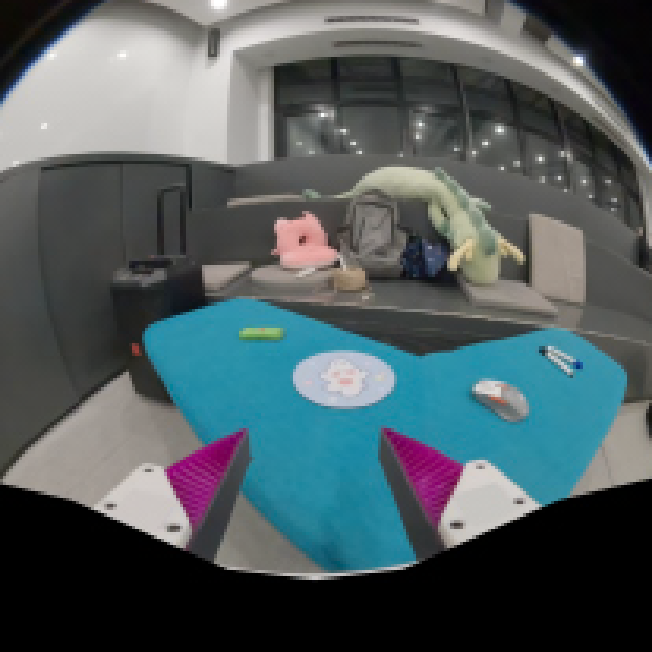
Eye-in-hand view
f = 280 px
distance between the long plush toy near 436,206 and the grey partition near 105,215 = 5 ft
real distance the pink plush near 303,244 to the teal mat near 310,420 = 4 ft
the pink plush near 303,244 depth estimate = 5 ft
